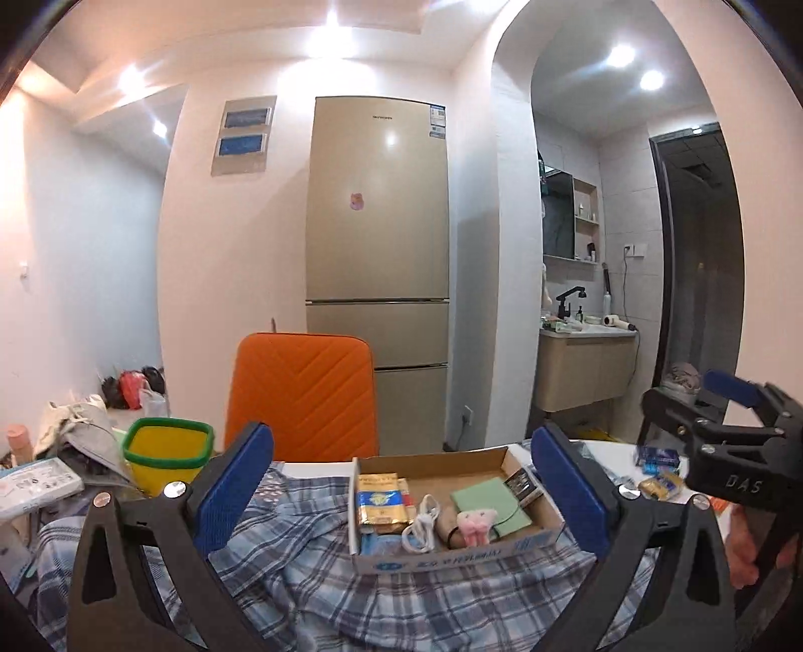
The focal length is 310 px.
Input: Which item is narrower across in real life, the fridge @ <377, 250> or the small pink plush toy?
Output: the small pink plush toy
Input: To reach the blue plaid shirt @ <321, 566>, which way would the small pink plush toy need to slide across the image, right or left?
Output: left
Input: Someone wants to drag the shallow cardboard box @ <531, 543> to the fridge @ <377, 250>. Do they drag it right or left in the picture?
Output: left
